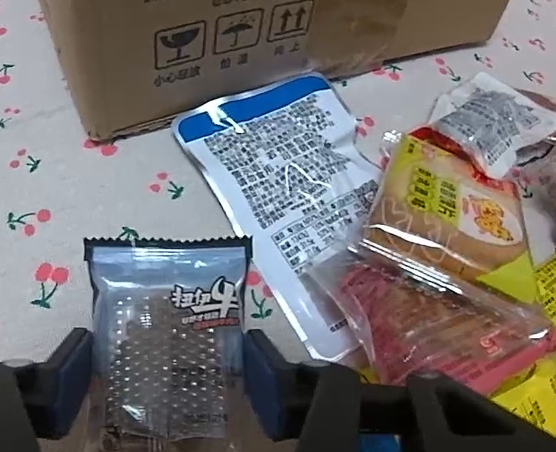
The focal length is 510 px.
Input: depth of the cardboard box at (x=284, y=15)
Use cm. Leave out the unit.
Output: 18.7
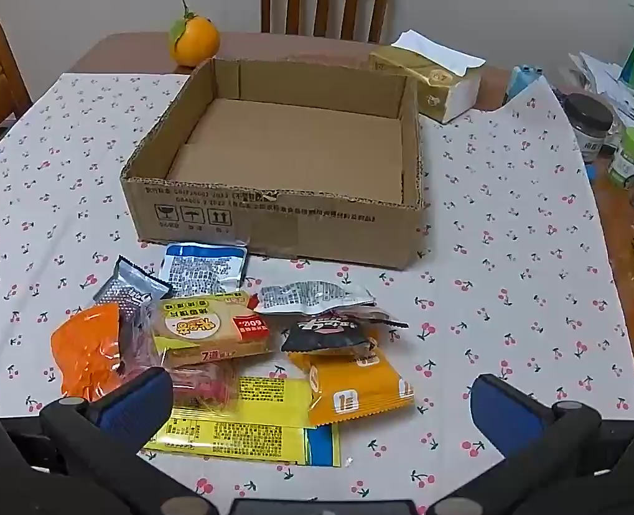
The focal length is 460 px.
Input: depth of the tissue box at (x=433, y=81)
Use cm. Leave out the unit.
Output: 54.3
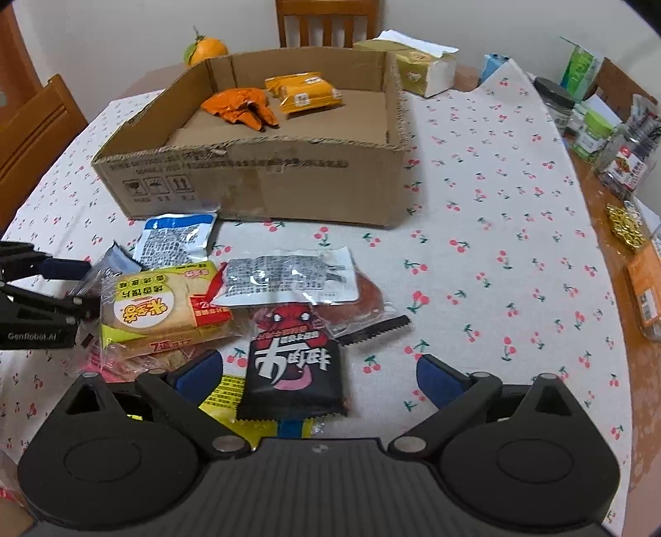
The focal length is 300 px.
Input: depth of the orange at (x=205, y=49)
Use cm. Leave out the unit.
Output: 38.7
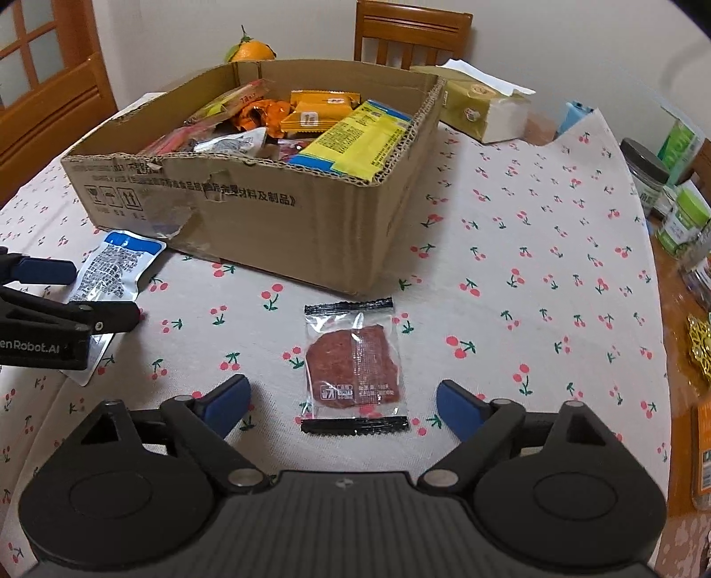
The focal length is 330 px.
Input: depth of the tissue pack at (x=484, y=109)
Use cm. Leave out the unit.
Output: 28.2
